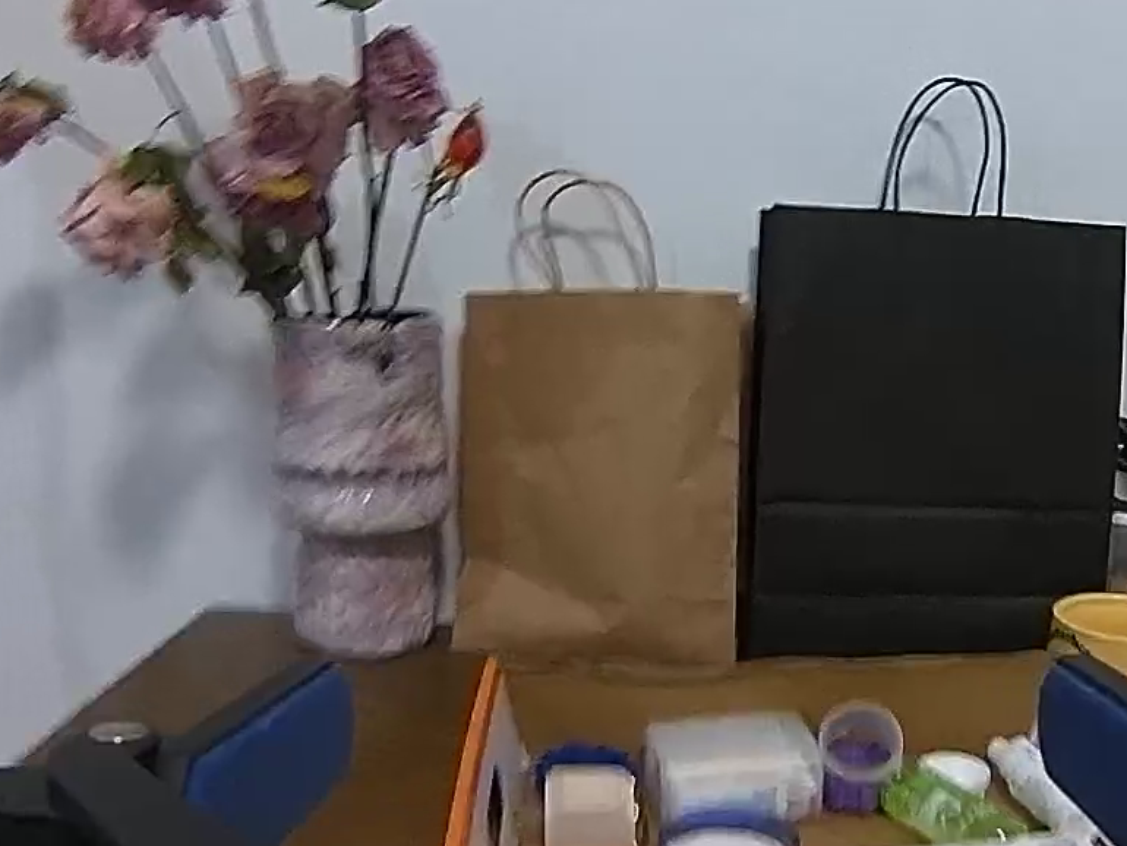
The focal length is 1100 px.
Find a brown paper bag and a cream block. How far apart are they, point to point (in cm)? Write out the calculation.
Brown paper bag: pixel (599, 472), depth ≈ 77.0 cm
Cream block: pixel (593, 813), depth ≈ 48.2 cm
Difference across the image ≈ 14.2 cm
Depth difference = 77.0 − 48.2 = 28.8 cm
Total distance = √(difference across the image² + depth difference²) = √(14.2² + 28.8²) = 32.1 cm
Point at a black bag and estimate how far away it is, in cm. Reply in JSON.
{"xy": [940, 445], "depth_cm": 72.4}
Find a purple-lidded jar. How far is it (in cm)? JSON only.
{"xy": [864, 750], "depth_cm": 55.2}
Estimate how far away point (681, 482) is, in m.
0.762
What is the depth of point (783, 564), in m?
0.733
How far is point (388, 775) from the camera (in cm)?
56.7
